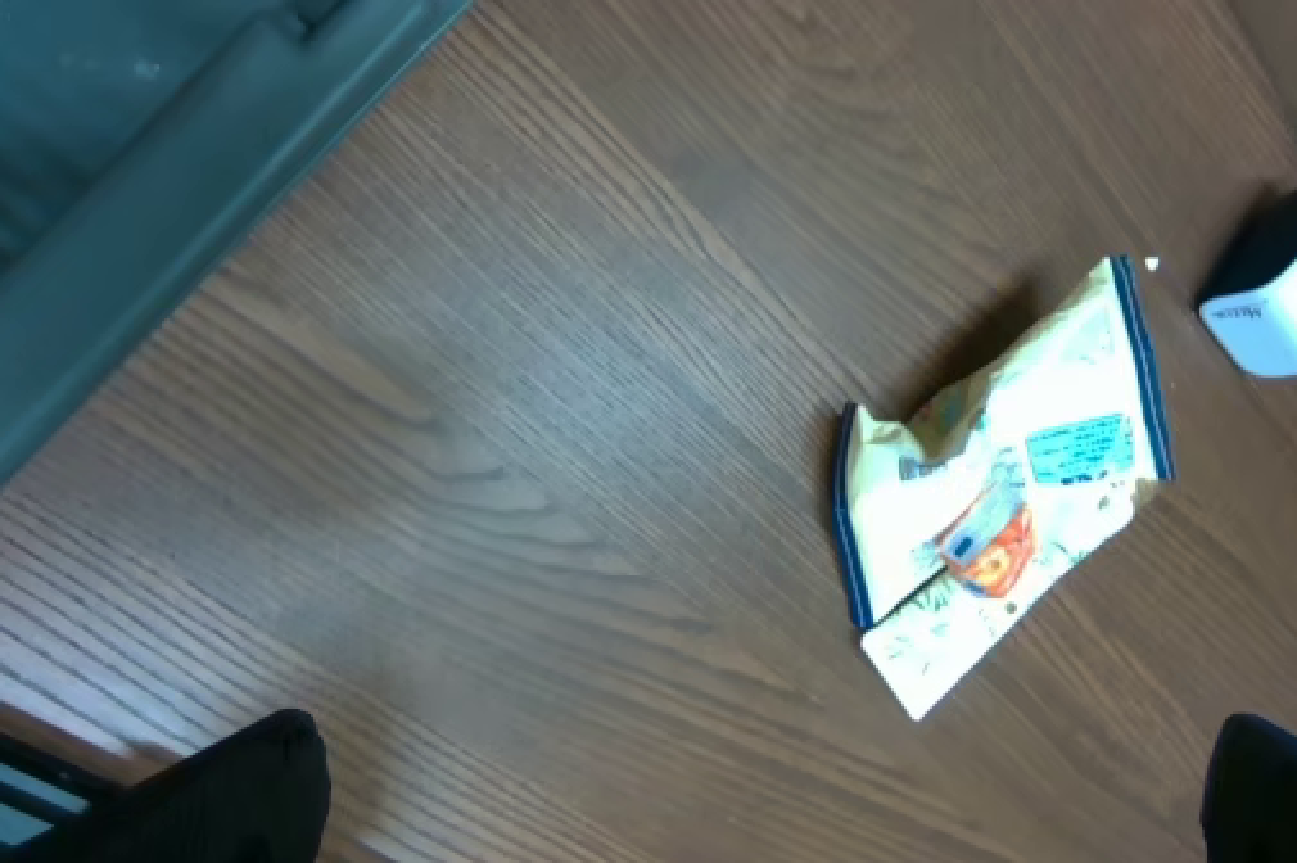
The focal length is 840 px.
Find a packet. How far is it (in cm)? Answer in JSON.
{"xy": [987, 489], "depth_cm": 45.7}
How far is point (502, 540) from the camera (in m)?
0.407
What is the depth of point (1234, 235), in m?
0.589
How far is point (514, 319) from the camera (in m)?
0.397
